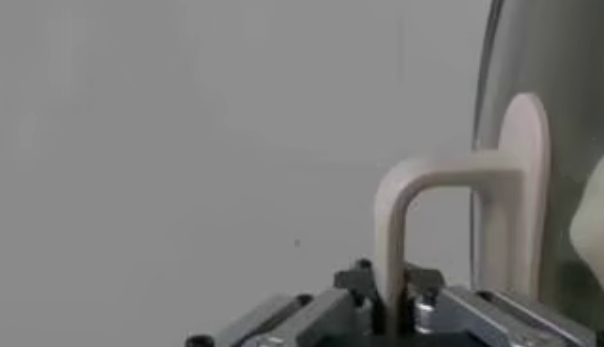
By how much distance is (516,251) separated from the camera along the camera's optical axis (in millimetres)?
206

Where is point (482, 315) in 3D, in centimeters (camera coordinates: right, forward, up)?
(5.2, 17.8, -4.1)

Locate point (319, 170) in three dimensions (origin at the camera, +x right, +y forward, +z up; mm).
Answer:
(15, 503, 3)

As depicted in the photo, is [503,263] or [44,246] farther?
[44,246]

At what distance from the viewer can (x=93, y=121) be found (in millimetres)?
499

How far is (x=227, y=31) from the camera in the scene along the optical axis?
0.48 meters

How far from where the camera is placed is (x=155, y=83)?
0.49 meters

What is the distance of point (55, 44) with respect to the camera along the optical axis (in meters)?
0.49

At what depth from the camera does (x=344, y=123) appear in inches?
19.52

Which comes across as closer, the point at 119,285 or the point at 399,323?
the point at 399,323

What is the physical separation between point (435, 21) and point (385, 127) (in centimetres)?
9.3

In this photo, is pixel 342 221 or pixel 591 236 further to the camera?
pixel 342 221

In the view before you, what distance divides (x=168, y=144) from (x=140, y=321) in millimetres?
147

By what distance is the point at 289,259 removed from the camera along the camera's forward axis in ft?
1.69

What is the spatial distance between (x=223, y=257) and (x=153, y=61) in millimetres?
166

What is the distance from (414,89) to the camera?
0.49 meters

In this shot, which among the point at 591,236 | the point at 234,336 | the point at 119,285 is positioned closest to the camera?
the point at 234,336

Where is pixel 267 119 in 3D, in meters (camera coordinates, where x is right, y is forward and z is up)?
(-0.027, 0.496, 0.043)

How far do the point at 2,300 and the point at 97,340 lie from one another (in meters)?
0.08

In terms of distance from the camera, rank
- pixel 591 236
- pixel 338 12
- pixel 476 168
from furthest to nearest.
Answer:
pixel 338 12, pixel 591 236, pixel 476 168

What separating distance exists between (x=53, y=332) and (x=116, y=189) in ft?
0.42

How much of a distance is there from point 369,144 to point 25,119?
0.27 metres

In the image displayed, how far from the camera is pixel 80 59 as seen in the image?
19.32 inches
